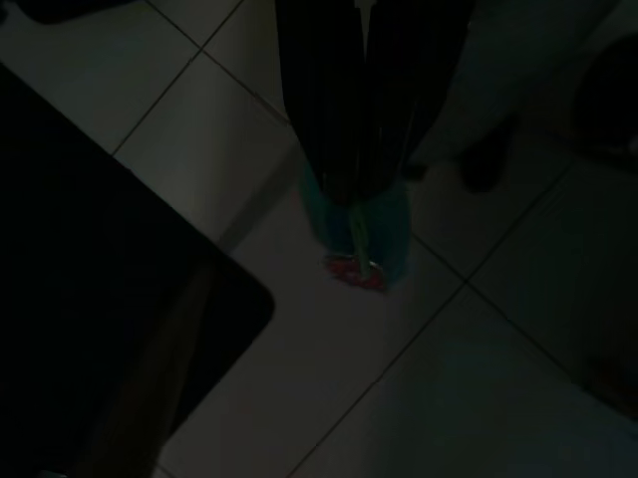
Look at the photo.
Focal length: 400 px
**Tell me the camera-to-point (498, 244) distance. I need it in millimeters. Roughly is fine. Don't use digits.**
Six hundred sixty-one millimetres.

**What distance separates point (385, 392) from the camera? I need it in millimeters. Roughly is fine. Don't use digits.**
Seven hundred ten millimetres.

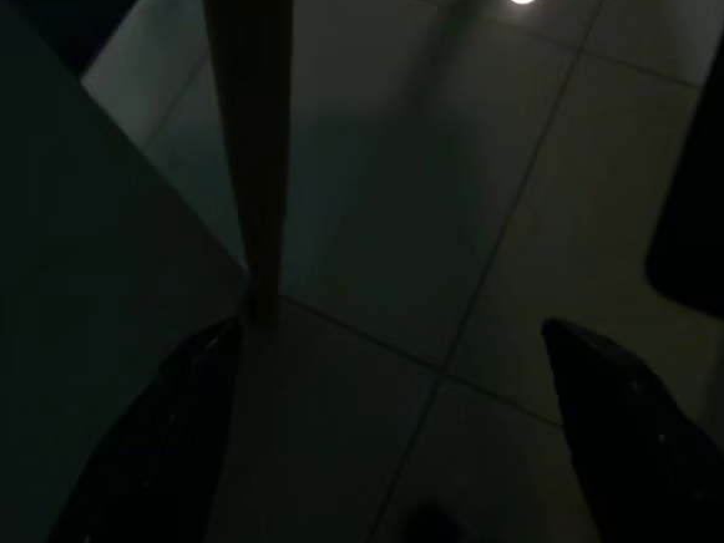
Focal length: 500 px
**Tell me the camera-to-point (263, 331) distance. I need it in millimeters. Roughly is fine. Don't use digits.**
Six hundred ninety-seven millimetres.

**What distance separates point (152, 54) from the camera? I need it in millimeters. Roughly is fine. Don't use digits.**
Eight hundred sixty-nine millimetres.

